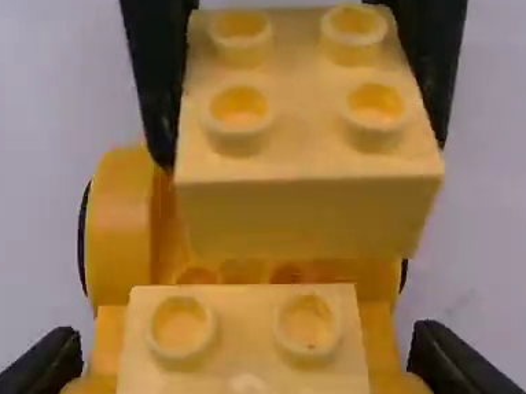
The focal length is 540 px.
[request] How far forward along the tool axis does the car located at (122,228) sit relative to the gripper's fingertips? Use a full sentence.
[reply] The axial distance from the jaws to the car located at (122,228) is 6 millimeters.
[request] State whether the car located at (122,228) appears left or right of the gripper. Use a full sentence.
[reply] With respect to the fingers, the car located at (122,228) is located on the left.
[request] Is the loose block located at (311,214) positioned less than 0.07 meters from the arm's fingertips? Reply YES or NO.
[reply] YES
